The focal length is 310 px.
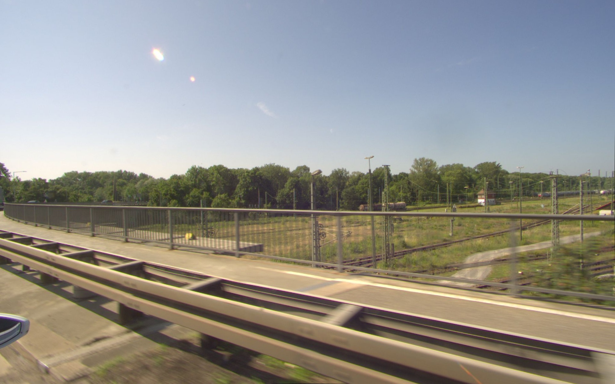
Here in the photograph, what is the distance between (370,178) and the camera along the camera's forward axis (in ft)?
97.5

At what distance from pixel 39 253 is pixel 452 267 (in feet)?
138

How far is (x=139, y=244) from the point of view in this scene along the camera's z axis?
8275 millimetres

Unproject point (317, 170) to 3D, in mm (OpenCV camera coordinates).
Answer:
(509, -1439, 17214)

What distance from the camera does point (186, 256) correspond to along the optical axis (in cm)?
671

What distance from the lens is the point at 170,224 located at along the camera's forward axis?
301 inches

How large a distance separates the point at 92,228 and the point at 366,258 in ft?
130

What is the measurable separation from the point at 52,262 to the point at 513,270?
42.4m

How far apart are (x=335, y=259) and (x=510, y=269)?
70.4 feet

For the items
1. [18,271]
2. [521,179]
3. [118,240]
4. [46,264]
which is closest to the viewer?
[46,264]

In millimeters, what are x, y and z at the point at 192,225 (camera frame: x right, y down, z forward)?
(-2647, 602, 7242)

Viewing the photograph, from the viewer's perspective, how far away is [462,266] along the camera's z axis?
3888 centimetres

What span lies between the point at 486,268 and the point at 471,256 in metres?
7.02

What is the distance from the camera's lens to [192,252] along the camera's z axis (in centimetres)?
707

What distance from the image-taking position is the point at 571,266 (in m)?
4.92

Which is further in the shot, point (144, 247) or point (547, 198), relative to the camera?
point (547, 198)

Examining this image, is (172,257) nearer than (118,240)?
Yes

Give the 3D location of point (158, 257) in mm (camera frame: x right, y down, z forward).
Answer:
(-3169, 1210, 6663)

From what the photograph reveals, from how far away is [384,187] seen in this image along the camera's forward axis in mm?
60672

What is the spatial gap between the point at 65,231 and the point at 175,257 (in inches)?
315

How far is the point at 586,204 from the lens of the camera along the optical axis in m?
37.1

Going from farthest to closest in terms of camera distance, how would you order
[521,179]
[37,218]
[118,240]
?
[521,179] > [37,218] > [118,240]

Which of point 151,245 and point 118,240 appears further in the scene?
point 118,240
